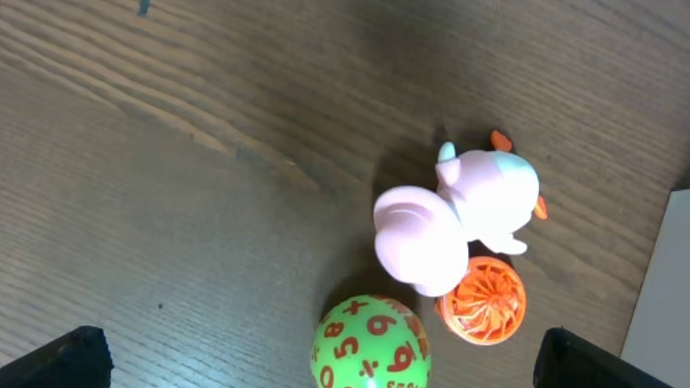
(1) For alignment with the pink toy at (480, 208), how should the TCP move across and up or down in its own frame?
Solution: 0.096 m right, 0.050 m down
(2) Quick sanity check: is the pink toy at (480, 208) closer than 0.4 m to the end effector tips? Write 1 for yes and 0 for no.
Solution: 1
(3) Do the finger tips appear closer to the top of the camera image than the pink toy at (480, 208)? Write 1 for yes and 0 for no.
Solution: 0
